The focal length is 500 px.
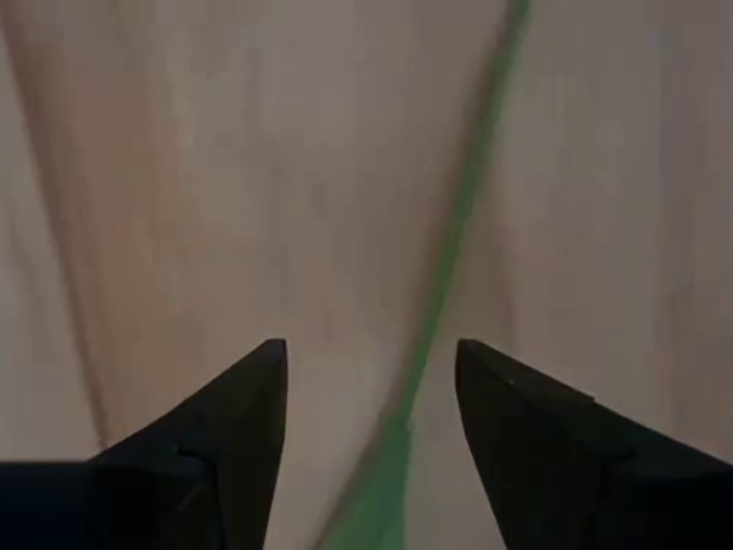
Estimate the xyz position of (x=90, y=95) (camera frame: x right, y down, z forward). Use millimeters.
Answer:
(-88, -57, 151)

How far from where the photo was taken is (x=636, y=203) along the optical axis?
168 mm

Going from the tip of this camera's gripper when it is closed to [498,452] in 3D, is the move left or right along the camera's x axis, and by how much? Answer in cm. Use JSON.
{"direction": "right", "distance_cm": 2.0}

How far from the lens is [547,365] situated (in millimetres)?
173

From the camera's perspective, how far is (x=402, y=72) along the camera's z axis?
0.157 m

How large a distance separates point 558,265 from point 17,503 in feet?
0.534

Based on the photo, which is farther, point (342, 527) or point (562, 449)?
point (342, 527)

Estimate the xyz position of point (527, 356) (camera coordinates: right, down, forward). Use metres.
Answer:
(0.054, 0.028, 0.172)

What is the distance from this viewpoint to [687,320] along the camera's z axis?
0.175 metres

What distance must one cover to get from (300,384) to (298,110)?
90 millimetres

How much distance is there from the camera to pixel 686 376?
6.97 inches

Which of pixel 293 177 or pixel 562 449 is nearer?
pixel 562 449

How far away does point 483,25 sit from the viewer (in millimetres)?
158

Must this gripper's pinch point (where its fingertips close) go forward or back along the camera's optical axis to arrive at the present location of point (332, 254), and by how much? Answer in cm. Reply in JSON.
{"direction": "forward", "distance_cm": 5.3}

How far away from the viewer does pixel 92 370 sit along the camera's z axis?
0.161 metres

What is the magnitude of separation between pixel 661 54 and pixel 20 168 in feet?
0.686

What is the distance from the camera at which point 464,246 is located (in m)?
0.166

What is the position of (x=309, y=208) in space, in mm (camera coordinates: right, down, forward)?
(-19, -22, 160)

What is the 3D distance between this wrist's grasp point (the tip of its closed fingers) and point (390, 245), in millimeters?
62

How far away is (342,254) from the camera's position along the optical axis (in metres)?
0.163

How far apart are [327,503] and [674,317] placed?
0.444ft

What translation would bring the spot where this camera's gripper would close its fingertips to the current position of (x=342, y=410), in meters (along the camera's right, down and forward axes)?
(-0.011, 0.026, 0.059)

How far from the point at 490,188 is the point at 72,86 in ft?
0.453

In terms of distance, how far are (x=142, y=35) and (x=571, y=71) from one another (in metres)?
0.136
